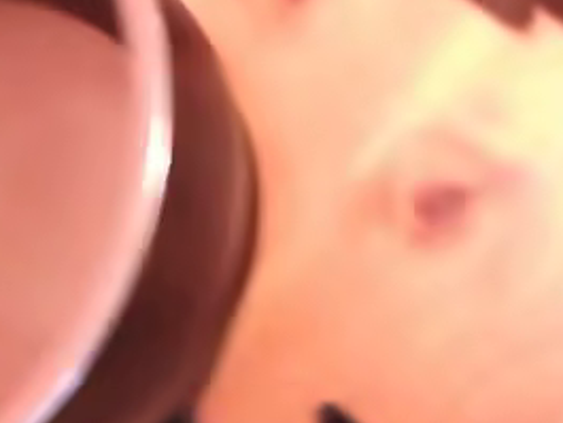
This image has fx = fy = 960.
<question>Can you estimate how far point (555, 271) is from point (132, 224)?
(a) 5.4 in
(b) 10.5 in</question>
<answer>a</answer>
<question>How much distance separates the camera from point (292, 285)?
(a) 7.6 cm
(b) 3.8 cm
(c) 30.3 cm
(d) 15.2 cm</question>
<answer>c</answer>
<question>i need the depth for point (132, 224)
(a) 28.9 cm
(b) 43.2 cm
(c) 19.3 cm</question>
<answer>c</answer>
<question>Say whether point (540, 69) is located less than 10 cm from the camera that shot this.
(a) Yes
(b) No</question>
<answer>b</answer>
